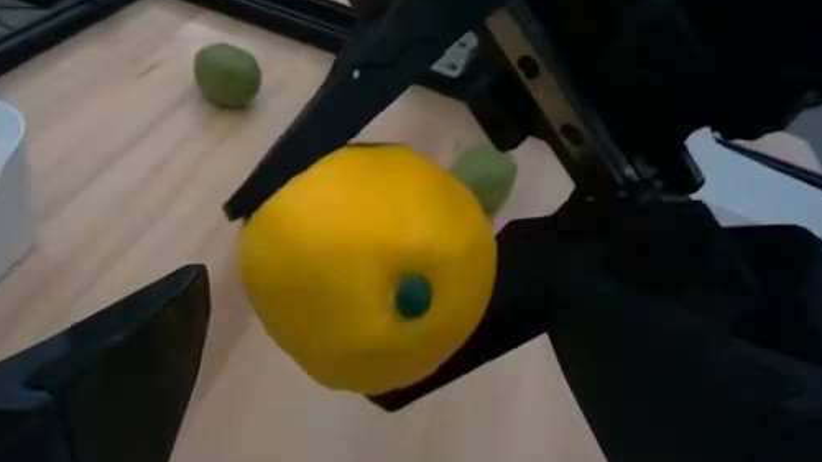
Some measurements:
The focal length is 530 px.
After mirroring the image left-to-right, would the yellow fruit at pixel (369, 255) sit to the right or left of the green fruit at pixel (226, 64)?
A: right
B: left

B

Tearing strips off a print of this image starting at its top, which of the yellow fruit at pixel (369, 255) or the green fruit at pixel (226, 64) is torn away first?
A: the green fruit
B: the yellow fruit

A

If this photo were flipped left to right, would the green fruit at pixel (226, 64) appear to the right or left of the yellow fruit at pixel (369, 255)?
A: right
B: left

A

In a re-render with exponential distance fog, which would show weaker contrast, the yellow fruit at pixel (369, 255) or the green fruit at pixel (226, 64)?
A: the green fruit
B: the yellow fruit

A

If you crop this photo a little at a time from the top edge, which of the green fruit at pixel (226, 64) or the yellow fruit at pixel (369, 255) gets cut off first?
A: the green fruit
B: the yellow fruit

A

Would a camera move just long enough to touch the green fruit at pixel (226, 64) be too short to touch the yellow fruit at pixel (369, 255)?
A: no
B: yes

A

